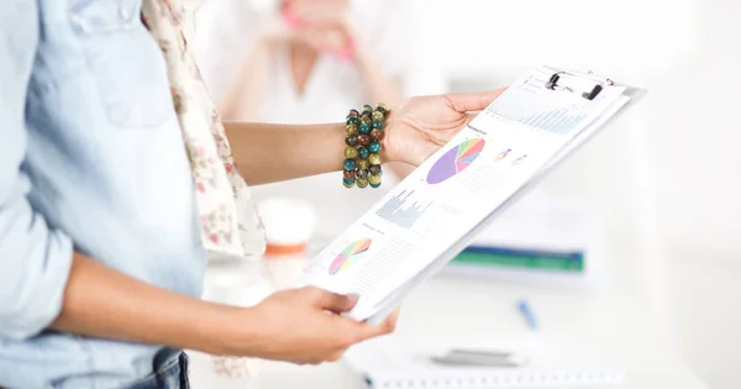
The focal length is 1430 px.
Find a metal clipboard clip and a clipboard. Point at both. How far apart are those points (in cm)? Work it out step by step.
Metal clipboard clip: pixel (584, 93), depth ≈ 117.4 cm
Clipboard: pixel (593, 129), depth ≈ 112.4 cm
Gap across the image ≈ 3.2 cm
Depth gap = 117.4 - 112.4 = 5.0 cm
Straight-line distance = √(gap across the image² + depth gap²) = √(3.2² + 5.0²) = 5.9 cm
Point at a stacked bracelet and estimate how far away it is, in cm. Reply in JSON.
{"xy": [363, 147], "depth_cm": 131.5}
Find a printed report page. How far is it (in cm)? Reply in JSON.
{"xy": [455, 189], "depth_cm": 117.5}
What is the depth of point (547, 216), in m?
1.81
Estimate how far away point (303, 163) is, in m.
1.31
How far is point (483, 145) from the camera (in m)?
1.21
